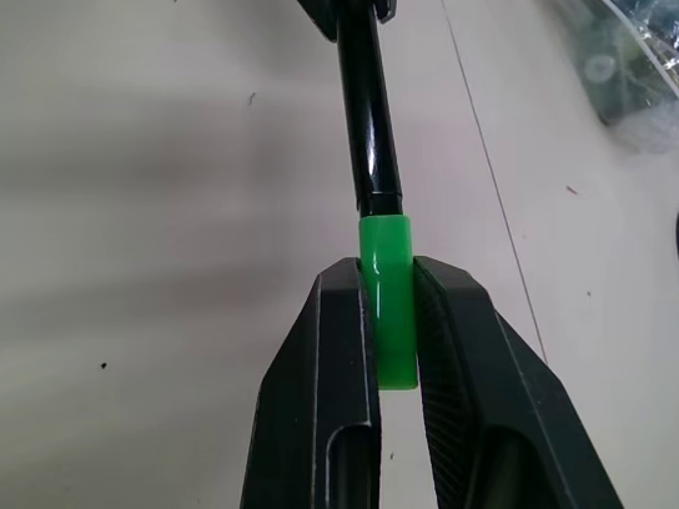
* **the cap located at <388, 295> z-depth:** 0.095 metres.
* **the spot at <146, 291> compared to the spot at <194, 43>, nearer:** The spot at <146, 291>.
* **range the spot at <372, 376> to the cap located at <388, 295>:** 0.031 metres.
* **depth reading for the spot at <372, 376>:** 0.066 metres.
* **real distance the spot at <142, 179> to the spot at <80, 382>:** 0.072 metres.
